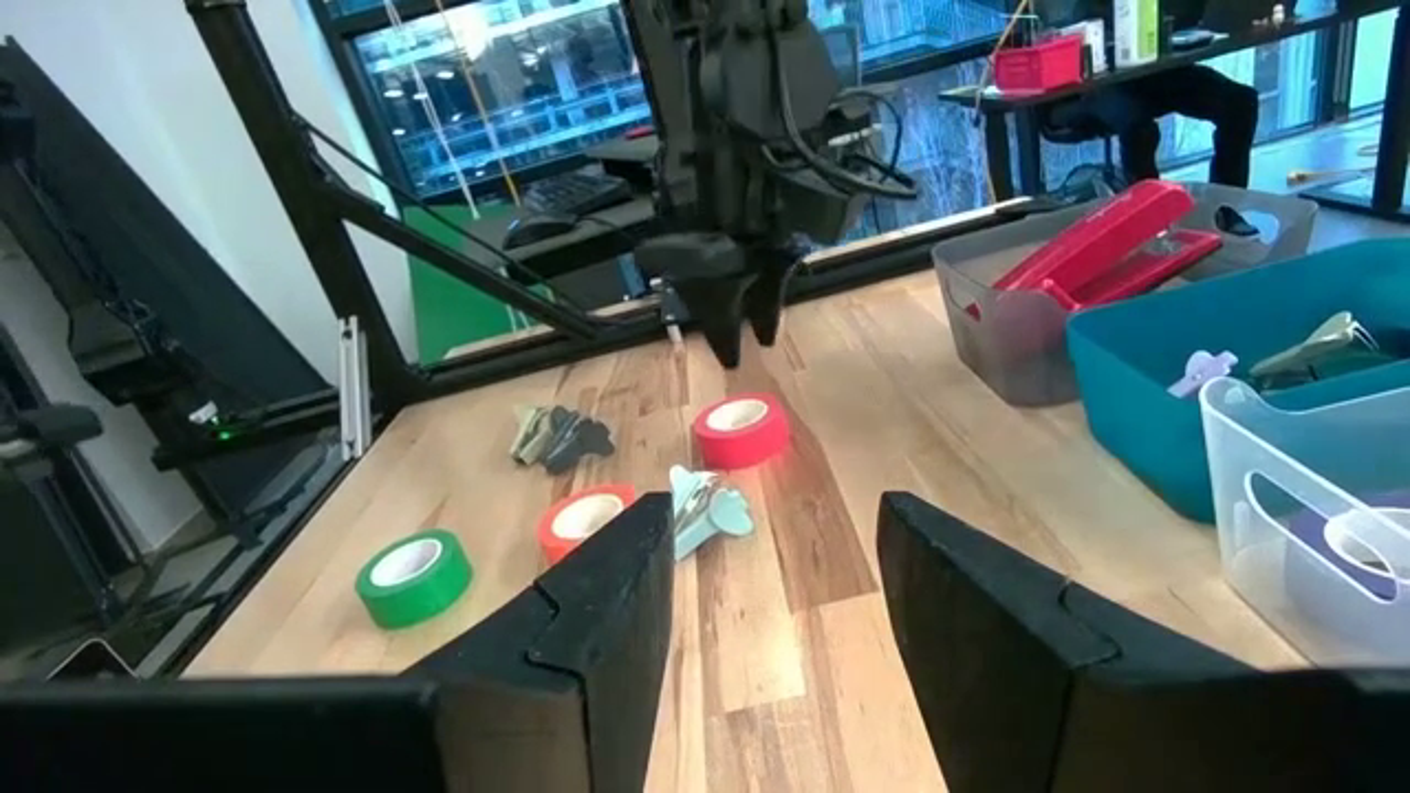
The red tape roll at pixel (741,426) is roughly 0.063 m across.
